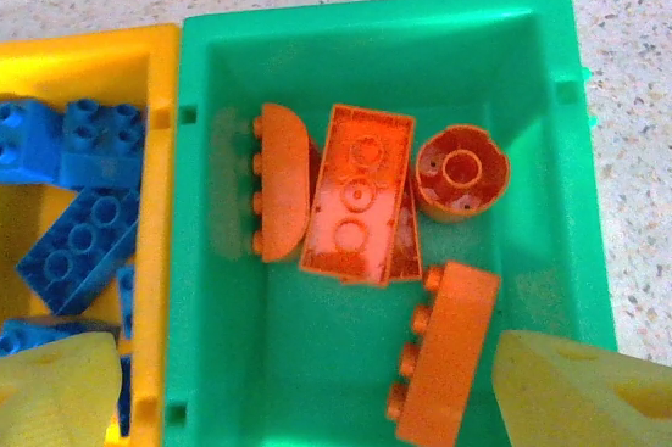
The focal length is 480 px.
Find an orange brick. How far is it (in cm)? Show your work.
Pixel: (443, 357)
Edge pixels: (405, 346), (476, 366)
Size in the image = sqrt((476 - 405)**2 + (366 - 346)**2) = 74 px
True size ~ 2.6 cm
Depth = focal length * true size / size in the image = 480 * 2.6 / 74 = 16.9 cm
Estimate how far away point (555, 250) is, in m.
0.131
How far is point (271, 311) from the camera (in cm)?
20.9
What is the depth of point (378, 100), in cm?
19.9
